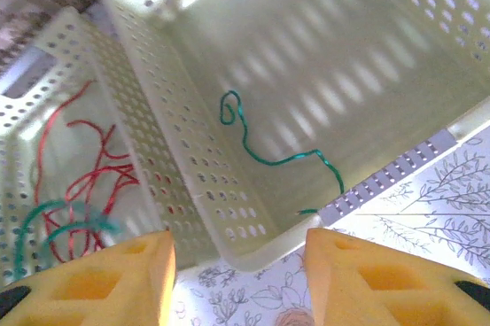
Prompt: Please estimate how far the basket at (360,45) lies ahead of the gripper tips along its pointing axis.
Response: Approx. 8.4in.

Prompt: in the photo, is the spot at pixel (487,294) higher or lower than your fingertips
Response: Lower.

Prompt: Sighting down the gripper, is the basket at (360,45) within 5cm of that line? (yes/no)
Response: No

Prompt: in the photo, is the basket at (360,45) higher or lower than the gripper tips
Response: Higher.

